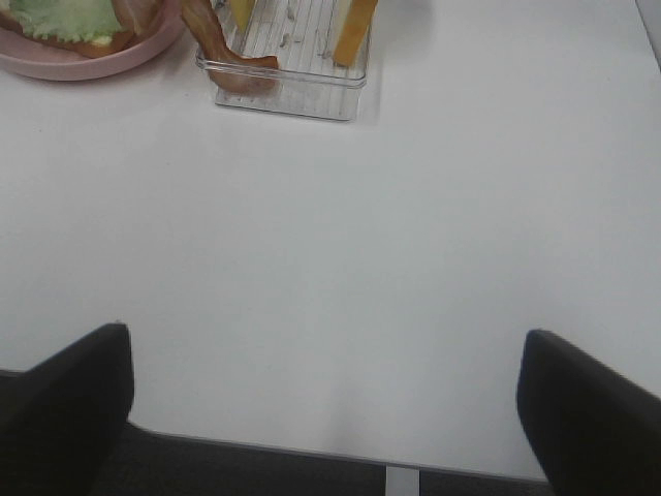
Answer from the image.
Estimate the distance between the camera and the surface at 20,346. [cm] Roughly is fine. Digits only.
32
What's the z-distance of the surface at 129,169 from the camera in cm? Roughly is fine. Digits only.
39
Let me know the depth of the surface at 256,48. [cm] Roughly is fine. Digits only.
47
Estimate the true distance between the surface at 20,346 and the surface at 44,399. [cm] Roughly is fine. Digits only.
28
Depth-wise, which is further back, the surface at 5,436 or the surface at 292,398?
surface at 292,398
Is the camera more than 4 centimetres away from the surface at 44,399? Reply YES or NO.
YES
